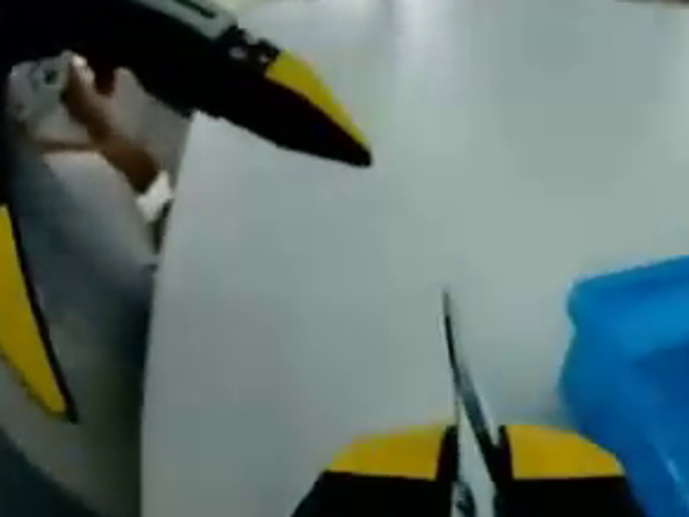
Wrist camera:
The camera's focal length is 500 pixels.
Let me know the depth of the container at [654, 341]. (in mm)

188

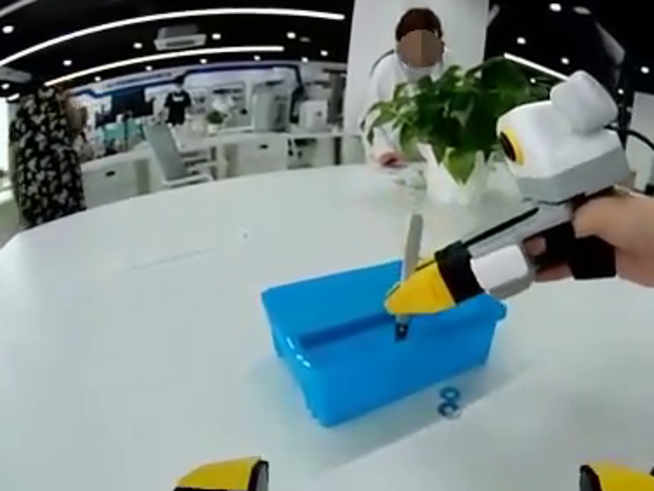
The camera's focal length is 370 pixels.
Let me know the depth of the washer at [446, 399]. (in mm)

243

